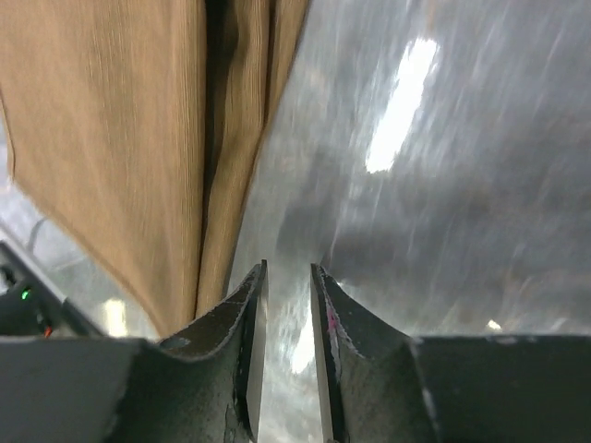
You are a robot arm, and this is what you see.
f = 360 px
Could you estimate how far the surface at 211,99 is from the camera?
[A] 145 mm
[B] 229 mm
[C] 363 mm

A

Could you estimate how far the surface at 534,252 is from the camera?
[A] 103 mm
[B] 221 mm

A

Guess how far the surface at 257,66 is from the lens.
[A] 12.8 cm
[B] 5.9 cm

A

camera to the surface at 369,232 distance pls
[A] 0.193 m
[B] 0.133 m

B

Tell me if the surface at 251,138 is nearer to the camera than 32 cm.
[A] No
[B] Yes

B

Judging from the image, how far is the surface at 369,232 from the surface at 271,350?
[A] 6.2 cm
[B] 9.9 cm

B

